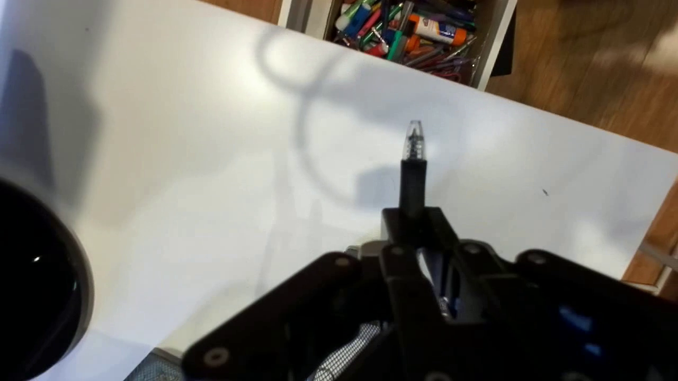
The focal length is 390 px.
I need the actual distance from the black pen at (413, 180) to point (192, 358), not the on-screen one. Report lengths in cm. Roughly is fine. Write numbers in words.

ten centimetres

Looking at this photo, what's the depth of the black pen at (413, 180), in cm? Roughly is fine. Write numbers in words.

sixteen centimetres

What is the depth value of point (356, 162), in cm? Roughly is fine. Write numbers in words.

thirty-three centimetres

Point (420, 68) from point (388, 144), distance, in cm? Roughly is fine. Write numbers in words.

thirty-six centimetres

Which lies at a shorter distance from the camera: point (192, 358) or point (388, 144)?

point (192, 358)

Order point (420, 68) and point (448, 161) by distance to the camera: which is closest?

point (448, 161)

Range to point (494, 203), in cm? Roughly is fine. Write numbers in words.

thirty-four centimetres

